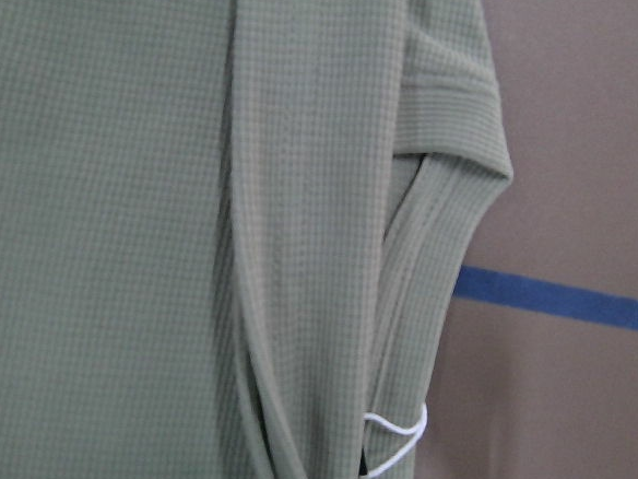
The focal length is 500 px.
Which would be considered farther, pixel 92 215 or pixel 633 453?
pixel 633 453

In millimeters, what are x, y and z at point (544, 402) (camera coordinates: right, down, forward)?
(69, 50, 155)

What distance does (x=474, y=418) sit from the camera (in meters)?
0.151

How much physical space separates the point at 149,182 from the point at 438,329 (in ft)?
0.294

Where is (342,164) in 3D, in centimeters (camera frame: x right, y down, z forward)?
(0.6, -2.0, 13.5)

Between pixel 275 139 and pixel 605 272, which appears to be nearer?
pixel 275 139

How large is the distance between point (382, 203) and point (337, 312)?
3.1 centimetres

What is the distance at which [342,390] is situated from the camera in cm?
13.7

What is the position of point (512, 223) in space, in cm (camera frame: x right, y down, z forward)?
(5.9, -0.5, 15.4)

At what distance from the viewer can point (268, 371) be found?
0.131 m

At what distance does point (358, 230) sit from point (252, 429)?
0.060m

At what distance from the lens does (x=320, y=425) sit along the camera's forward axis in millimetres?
137

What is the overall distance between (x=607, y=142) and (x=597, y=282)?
0.044 metres

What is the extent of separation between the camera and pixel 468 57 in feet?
0.478

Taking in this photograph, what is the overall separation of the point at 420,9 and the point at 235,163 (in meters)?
0.070

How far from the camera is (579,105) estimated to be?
15.7cm

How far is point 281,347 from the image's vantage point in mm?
135

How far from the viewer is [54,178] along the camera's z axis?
4.98 inches

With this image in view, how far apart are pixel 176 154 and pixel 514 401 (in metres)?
0.122

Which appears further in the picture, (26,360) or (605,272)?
(605,272)

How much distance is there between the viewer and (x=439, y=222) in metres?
0.146
